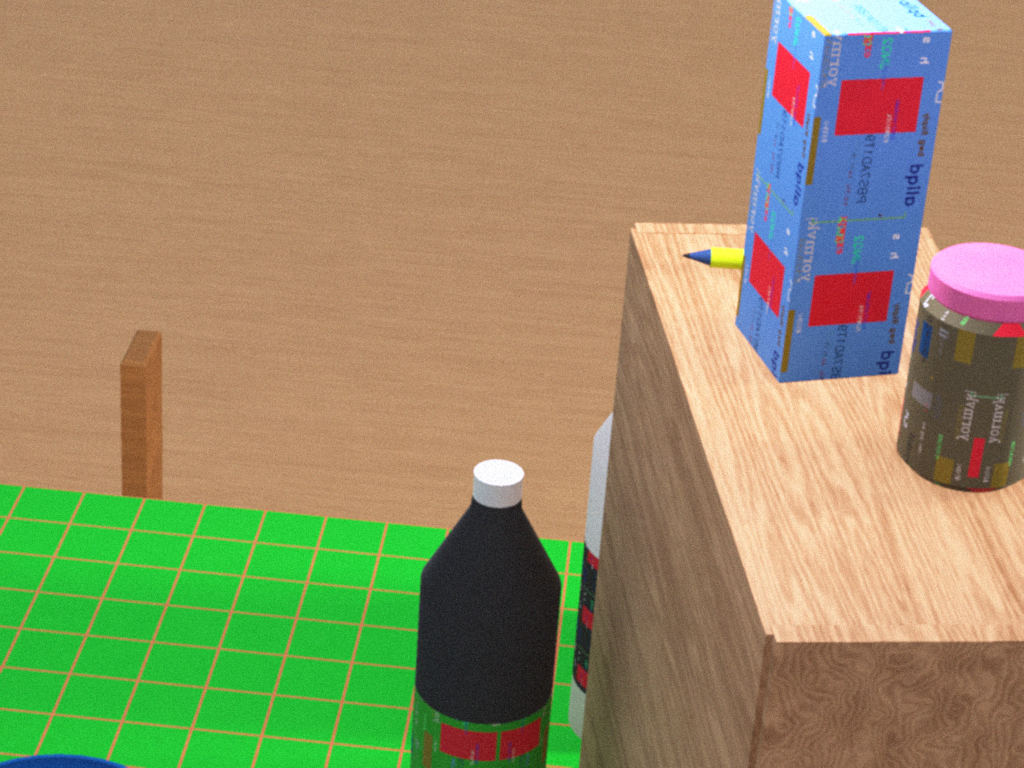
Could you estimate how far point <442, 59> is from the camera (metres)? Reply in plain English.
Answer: The range from the camera to point <442, 59> is 5.26m.
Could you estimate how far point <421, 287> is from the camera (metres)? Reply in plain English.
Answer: The range from the camera to point <421, 287> is 4.27m.
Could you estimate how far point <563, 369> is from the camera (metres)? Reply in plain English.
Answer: The range from the camera to point <563, 369> is 4.04m.
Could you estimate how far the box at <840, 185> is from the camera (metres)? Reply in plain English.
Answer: The range from the camera to the box at <840, 185> is 1.27m.
